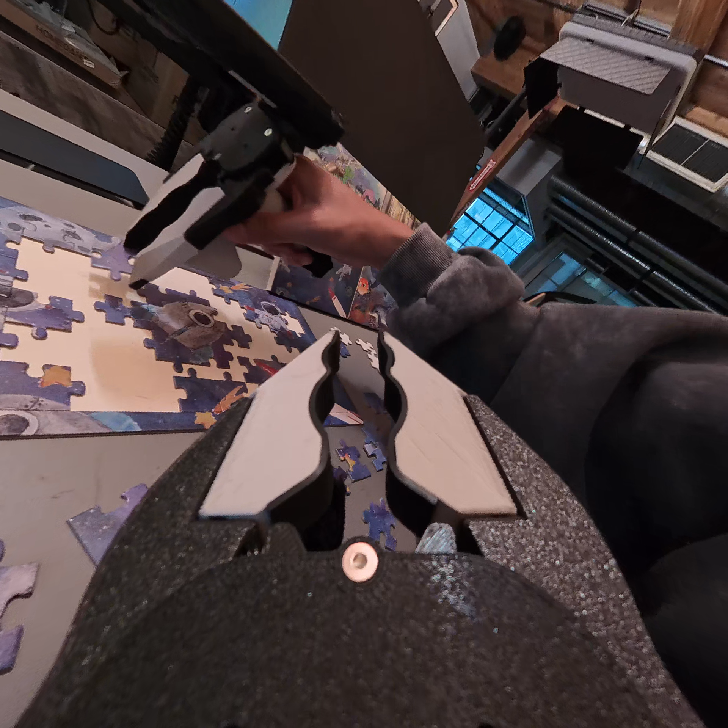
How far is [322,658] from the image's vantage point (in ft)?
0.136

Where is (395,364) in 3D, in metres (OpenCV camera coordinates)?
(0.011, 0.000, 0.110)

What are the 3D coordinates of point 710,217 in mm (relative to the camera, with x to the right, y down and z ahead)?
(3096, -1308, 2727)

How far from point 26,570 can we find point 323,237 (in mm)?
246

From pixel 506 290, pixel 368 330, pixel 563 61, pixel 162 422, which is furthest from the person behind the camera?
pixel 563 61

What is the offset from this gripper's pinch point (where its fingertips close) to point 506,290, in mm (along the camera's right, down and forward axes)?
(126, -51, 119)

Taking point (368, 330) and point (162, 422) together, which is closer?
point (162, 422)

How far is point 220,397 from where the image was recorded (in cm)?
22.9

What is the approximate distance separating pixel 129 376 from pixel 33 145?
31.1 cm

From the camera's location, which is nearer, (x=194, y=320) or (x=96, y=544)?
(x=96, y=544)

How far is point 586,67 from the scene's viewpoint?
607 mm

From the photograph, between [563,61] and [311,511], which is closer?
[311,511]

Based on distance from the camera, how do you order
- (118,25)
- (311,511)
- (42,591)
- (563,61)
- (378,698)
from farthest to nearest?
(118,25)
(563,61)
(42,591)
(311,511)
(378,698)

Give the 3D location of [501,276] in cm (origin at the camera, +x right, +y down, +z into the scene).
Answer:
(12.1, -7.7, 26.9)

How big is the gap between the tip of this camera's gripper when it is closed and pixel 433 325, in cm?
14.0

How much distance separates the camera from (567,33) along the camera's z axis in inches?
25.09

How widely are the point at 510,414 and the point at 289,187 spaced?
0.270 metres

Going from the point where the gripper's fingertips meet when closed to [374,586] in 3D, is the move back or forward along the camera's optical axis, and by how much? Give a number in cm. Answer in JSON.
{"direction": "back", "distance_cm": 10.3}

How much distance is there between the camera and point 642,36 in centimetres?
57.3

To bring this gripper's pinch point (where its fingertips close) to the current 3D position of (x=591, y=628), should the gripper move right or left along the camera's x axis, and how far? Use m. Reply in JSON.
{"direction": "right", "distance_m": 0.035}

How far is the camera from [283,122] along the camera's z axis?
8.07 inches

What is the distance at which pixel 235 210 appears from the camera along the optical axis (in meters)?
0.203

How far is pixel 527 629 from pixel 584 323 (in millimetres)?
290

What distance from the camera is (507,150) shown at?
13.015ft

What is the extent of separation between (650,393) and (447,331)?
16.0 cm

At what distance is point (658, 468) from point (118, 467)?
0.347 metres

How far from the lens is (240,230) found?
0.233 meters
